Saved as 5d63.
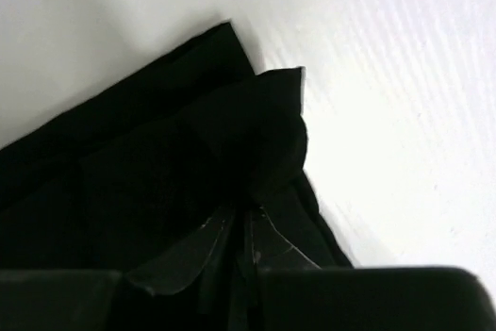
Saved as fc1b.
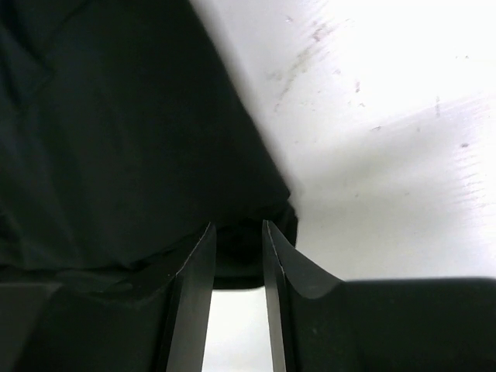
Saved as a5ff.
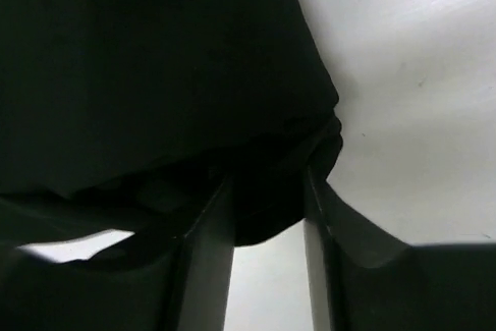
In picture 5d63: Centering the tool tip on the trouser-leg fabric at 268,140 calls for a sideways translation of 0.3 in right.
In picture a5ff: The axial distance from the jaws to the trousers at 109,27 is 2.7 in.
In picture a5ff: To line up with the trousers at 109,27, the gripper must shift left.
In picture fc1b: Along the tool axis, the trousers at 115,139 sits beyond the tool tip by 3.7 in.
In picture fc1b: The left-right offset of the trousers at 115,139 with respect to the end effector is 3.7 in left.
